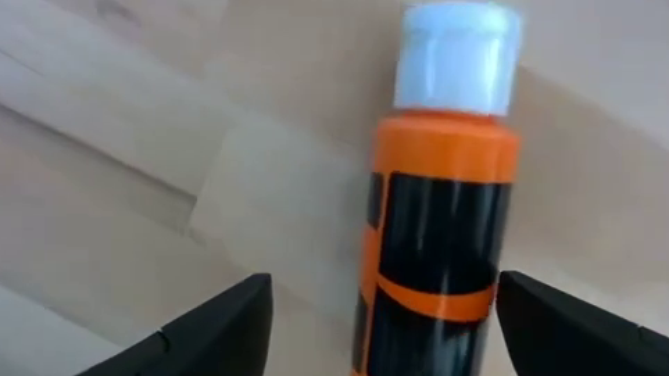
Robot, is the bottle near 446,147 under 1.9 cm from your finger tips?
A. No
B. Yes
A
